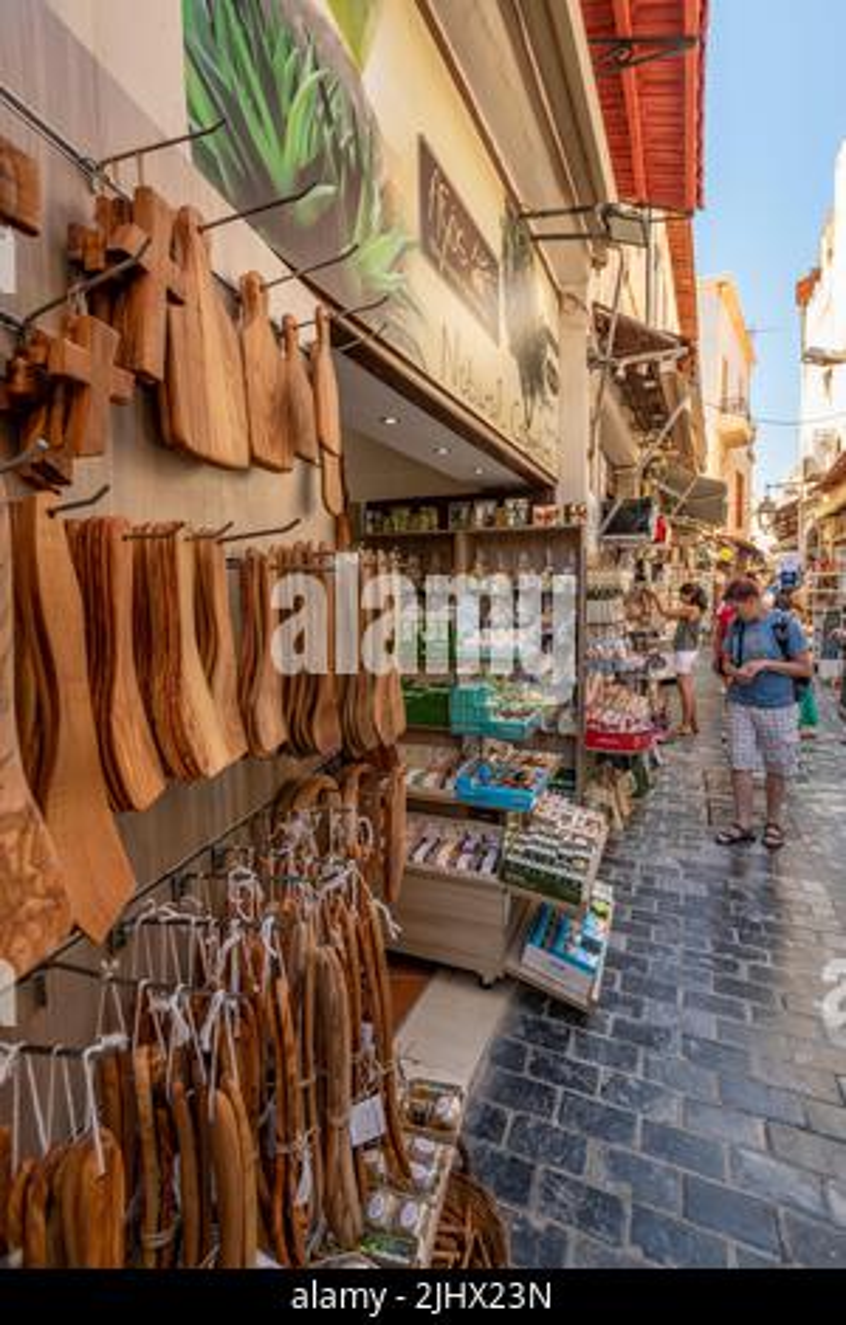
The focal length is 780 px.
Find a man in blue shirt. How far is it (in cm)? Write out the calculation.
Location: (762, 709)
Edge pixels: (757, 584), (765, 844)
Span in the image = sqrt((765 - 757)**2 + (844 - 584)**2) = 260 px
Real span ~ 145.2 cm
Distance = focal length * real span / span in the image = 780 * 145.2 / 260 = 435.6 cm
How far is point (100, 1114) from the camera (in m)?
1.57
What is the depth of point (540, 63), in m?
3.34
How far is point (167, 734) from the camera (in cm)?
154.0
